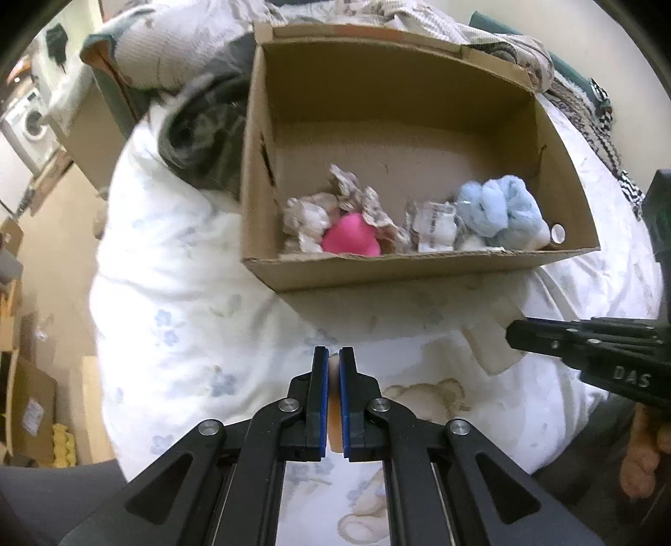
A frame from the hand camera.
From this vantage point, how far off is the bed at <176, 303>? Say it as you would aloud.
one hundred eighty-three millimetres
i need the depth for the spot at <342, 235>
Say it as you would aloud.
one hundred seventy-nine millimetres
